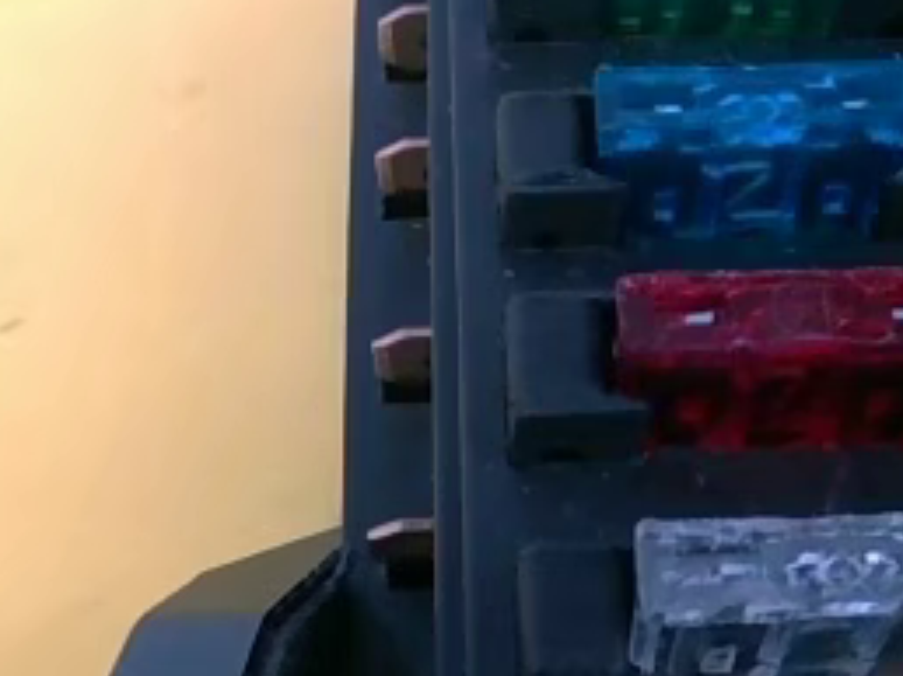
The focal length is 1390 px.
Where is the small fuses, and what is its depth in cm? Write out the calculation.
Position in the image: (761, 148)
Edge pixels: (762, 64), (767, 236)
Apparent size = sqrt((767 - 762)^2 + (236 - 64)^2) = 172 px
Physical size ≈ 1.2 cm
Distance from the camera = focal length * physical size / apparent size = 1390 * 1.2 / 172 = 9.7 cm
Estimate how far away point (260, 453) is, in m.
0.11
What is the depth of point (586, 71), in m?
0.10
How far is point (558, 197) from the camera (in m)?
0.09
